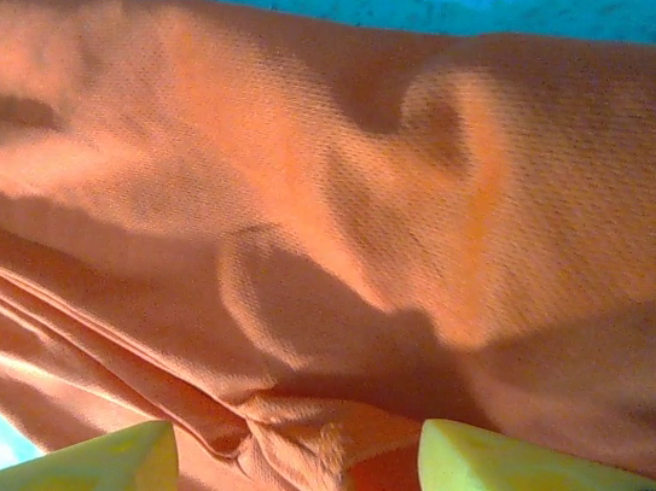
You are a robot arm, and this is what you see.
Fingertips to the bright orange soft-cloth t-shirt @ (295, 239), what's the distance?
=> Approx. 64 millimeters
